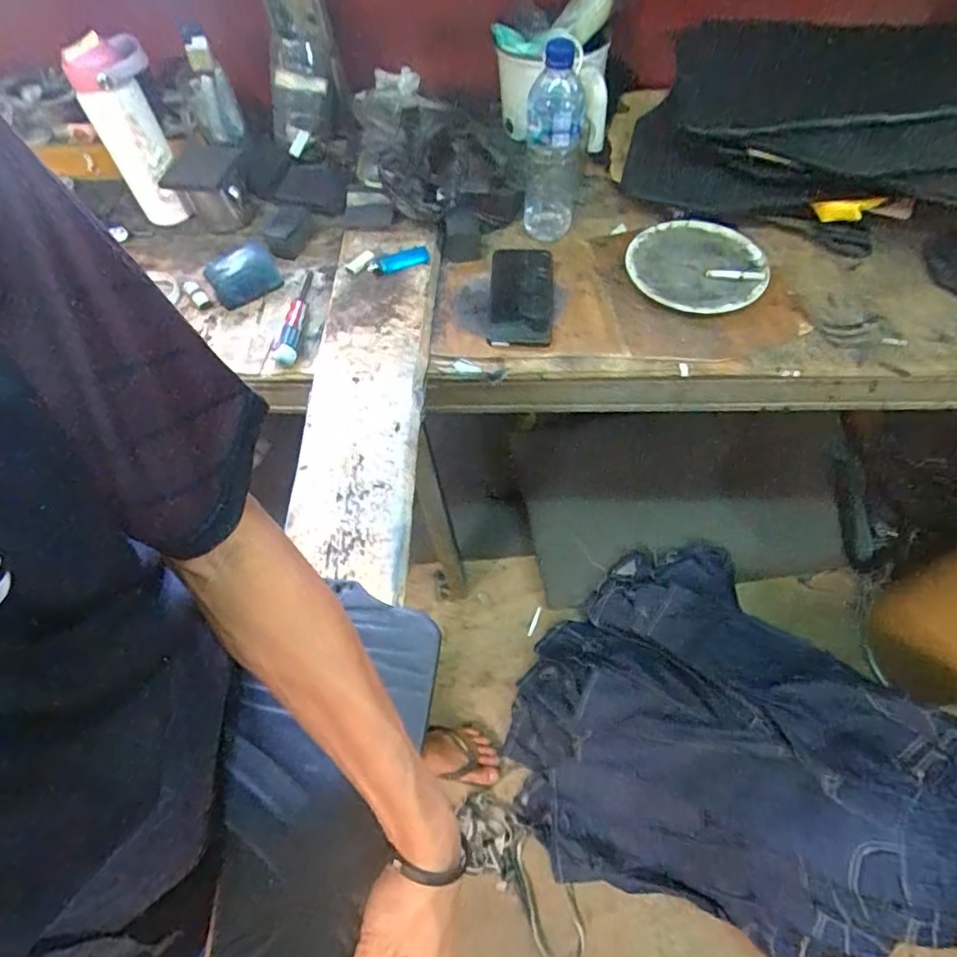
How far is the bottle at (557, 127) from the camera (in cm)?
70.6
